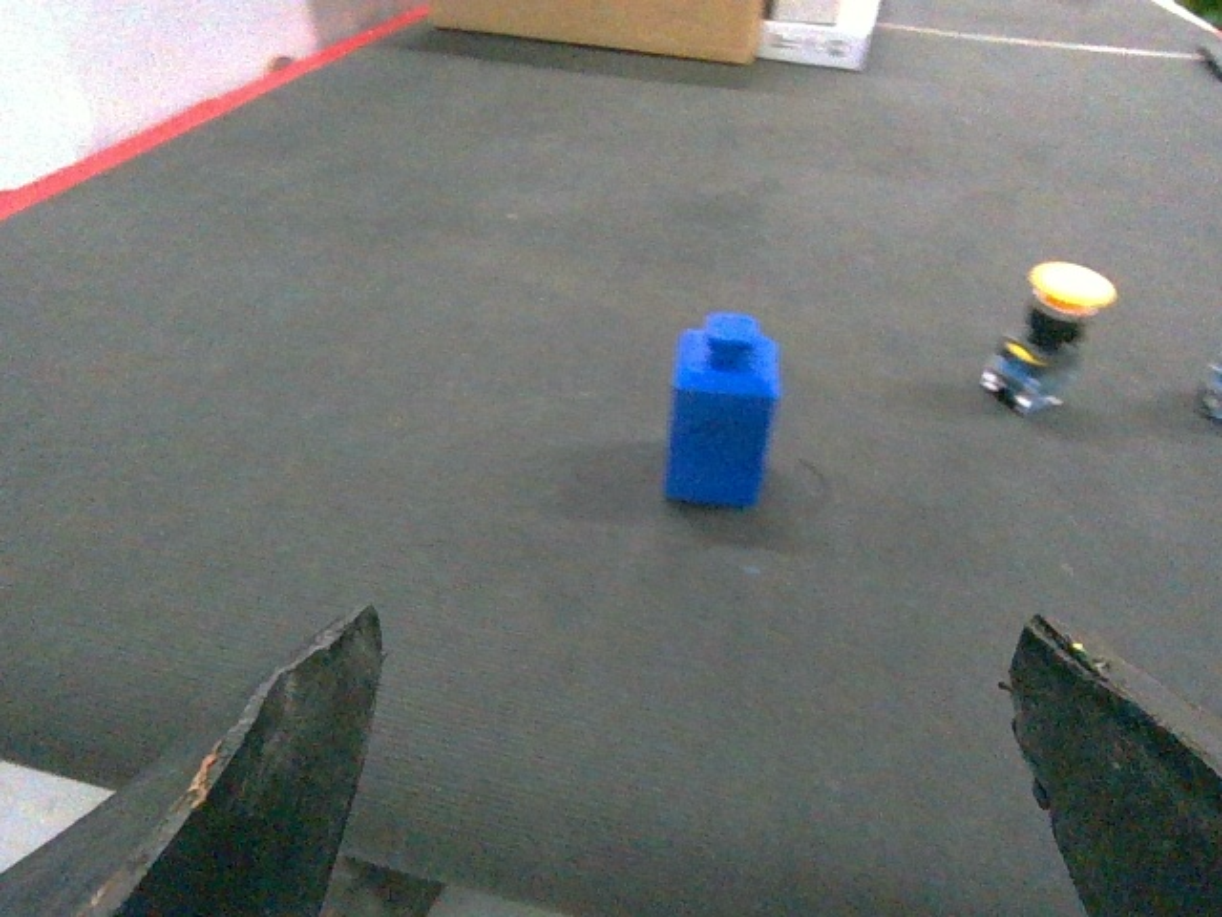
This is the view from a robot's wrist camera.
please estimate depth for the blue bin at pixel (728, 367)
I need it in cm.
34.5
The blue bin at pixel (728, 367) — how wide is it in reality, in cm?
4.4
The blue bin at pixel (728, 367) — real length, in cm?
9.5
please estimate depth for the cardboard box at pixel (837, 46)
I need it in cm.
103.0
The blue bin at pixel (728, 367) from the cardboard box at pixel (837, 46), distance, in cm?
89.7
